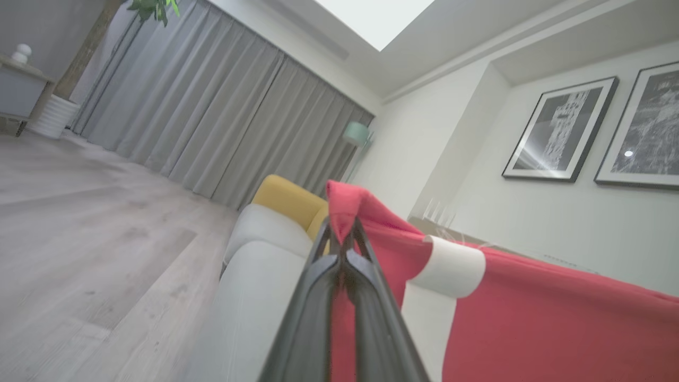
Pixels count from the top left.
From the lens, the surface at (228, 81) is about 313 cm away.
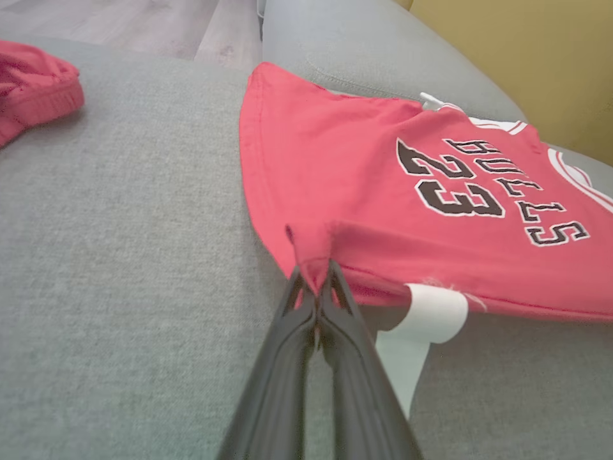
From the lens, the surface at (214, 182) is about 21 cm away.
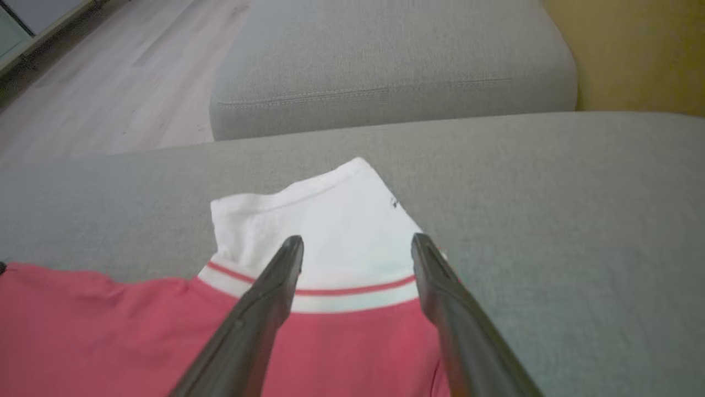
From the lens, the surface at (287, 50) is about 41 cm away.
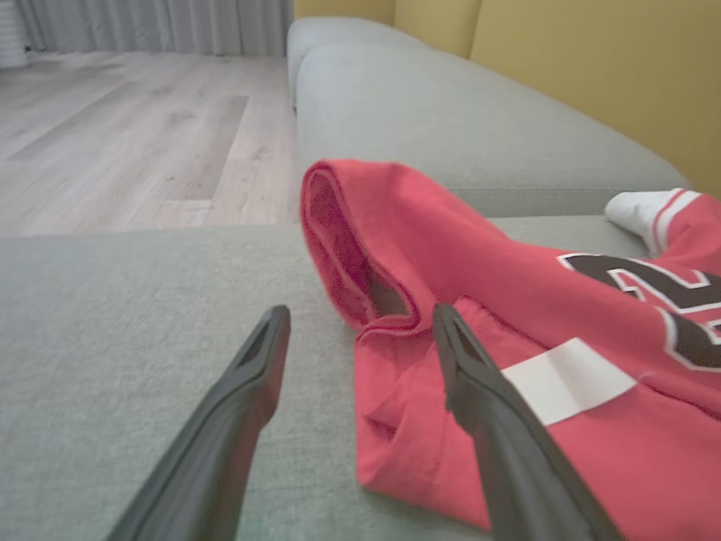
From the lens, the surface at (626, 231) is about 29 cm away.
